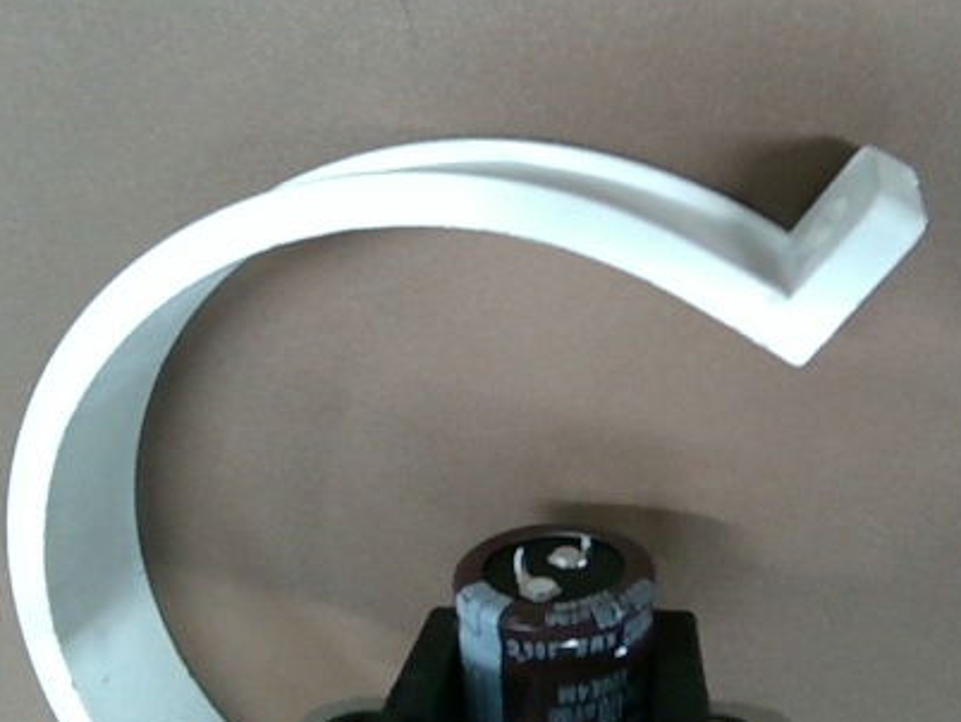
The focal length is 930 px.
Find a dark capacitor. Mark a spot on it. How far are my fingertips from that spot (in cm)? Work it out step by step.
Where the fingertips would meet: pixel (559, 695), depth ~ 16.4 cm
Dark capacitor: pixel (560, 668), depth ~ 12.5 cm
Forward = object depth - fingertip depth = 12.5 - 16.4 = -3.9 cm
Right of the fingertips ~ 0.3 cm
Down from the fingertips ~ -1.9 cm
Distance = sqrt(forward**2 + right**2 + down**2) = sqrt((-3.9)**2 + 0.3**2 + (-1.9)**2) = 4.3 cm
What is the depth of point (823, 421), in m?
0.151
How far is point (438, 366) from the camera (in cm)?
15.6
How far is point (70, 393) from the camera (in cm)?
14.0
